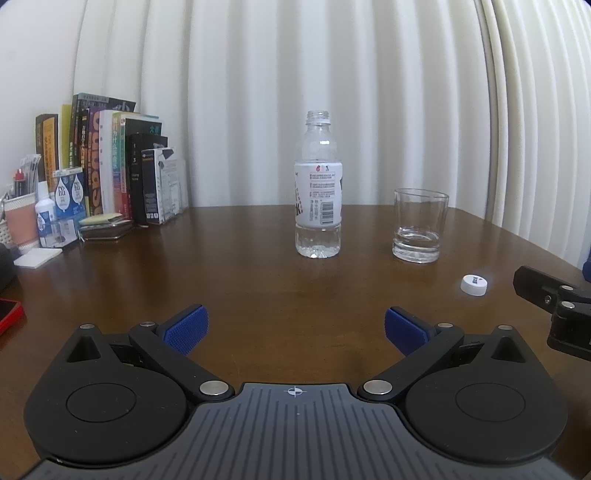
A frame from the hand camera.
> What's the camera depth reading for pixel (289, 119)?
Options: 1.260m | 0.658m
0.658m
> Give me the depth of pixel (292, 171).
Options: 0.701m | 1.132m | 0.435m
0.701m
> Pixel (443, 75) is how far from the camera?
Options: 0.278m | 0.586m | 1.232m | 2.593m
0.586m
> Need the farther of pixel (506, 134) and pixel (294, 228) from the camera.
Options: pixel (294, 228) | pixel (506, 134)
pixel (506, 134)
